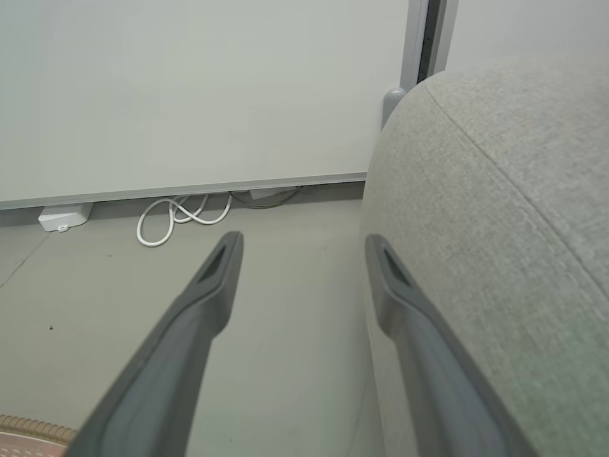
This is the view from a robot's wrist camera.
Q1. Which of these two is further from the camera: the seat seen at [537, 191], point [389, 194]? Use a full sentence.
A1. Seen from the camera, of the seat seen at [537, 191] and point [389, 194] the further one is point [389, 194].

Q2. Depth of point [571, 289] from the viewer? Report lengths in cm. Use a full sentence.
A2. From the viewpoint of this photo, point [571, 289] is 9.6cm away.

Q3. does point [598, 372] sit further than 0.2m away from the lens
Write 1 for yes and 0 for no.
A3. 0

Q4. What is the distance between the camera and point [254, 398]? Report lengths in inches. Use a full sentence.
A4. Along the camera's viewing axis, point [254, 398] is 15.6in out.

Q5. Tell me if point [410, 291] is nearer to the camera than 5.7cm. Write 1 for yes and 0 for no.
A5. 0

